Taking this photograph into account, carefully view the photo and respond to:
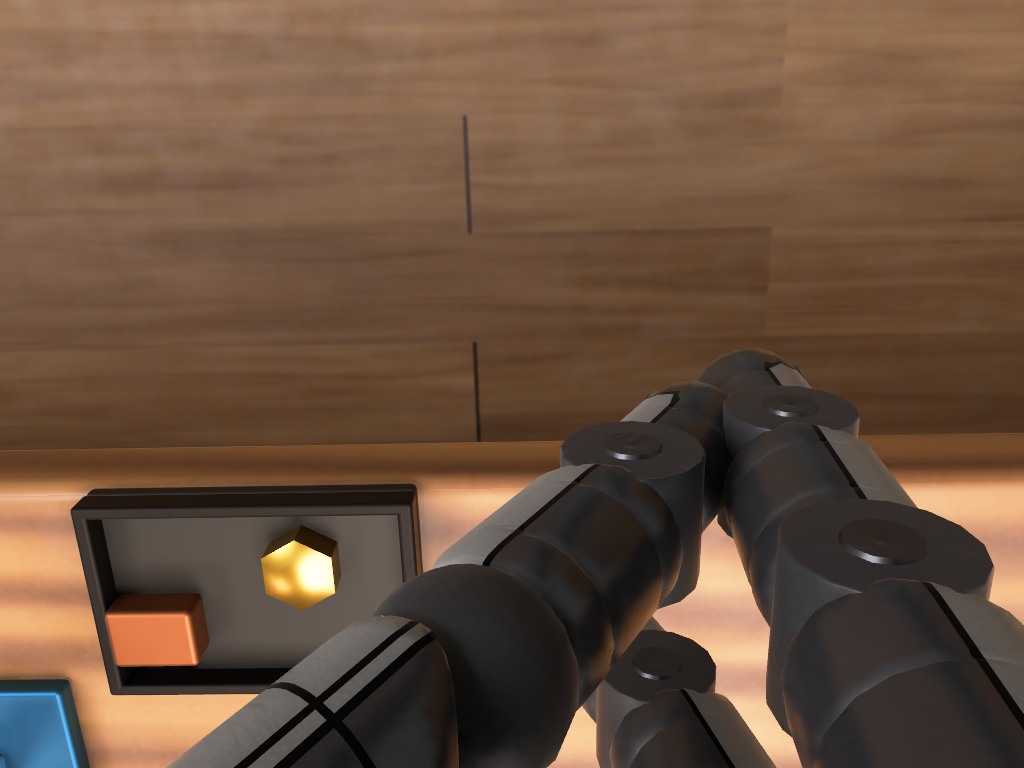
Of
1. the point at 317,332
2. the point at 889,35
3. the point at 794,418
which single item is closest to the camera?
the point at 794,418

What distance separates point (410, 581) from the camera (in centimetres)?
7.6

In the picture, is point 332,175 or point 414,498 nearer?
point 414,498

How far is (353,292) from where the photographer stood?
1.144 metres

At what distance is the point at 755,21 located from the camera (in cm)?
102.4

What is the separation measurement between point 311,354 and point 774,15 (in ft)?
2.260

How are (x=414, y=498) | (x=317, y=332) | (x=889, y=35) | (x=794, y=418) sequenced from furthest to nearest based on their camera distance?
(x=317, y=332) > (x=889, y=35) > (x=414, y=498) > (x=794, y=418)

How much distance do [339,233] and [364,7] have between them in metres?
0.262

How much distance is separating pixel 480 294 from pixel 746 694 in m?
0.759

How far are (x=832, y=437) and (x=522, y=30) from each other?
3.336 feet

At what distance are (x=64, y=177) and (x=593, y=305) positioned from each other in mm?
665

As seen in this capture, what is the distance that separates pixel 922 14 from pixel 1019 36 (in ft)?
0.377

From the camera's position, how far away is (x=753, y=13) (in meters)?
1.021

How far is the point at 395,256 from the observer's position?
112.6cm

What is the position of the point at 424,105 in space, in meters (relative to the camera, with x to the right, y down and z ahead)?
(-0.103, -0.327, 1.063)

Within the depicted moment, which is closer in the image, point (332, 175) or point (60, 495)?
point (60, 495)

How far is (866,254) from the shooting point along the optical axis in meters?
1.114

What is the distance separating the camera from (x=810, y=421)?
107 millimetres

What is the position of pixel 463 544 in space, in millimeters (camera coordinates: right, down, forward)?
(-4, 15, 84)

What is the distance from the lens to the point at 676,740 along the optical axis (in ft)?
0.359

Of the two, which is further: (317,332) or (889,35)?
(317,332)

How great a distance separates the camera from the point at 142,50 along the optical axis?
1.048 metres

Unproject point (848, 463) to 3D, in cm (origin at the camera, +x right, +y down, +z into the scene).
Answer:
(3.5, 0.8, 9.5)
